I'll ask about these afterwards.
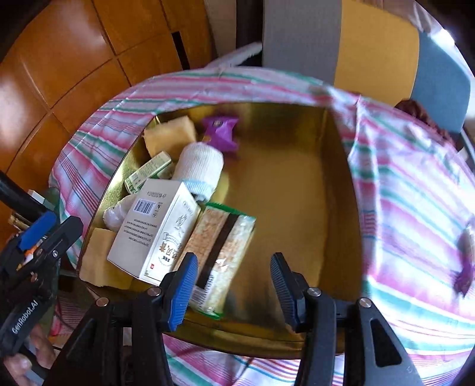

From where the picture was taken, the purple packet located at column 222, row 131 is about 23.7 cm away.
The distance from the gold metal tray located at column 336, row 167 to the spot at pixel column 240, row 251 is 14.7 cm.
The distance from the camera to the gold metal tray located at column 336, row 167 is 18.8 cm.
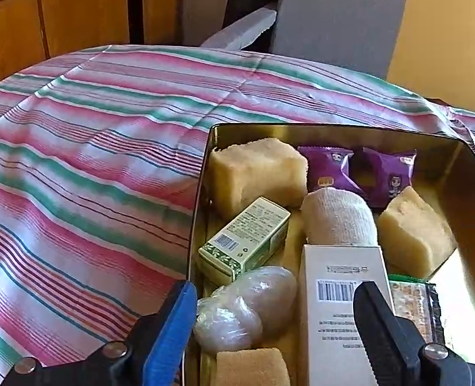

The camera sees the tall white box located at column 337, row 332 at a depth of 14.6 cm.
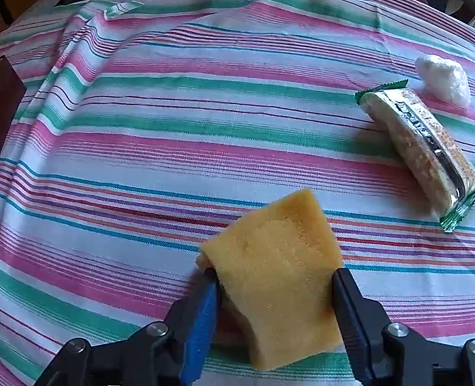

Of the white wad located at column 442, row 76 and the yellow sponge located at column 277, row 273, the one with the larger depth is the white wad.
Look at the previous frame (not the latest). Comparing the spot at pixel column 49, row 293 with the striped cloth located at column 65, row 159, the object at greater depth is the striped cloth located at column 65, row 159.
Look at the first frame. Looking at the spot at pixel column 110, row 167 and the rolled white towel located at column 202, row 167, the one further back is the spot at pixel column 110, row 167.
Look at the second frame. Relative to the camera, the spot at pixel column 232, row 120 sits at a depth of 39.2 cm.
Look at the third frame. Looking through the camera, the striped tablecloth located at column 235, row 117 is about 19.3 cm away.
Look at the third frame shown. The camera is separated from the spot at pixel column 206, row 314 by 9.5 cm.
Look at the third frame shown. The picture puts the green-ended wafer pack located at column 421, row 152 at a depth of 14.6 cm.
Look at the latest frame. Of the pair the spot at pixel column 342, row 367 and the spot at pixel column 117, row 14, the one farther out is the spot at pixel column 117, row 14.
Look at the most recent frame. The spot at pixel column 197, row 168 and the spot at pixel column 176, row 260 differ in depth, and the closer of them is the spot at pixel column 176, row 260.
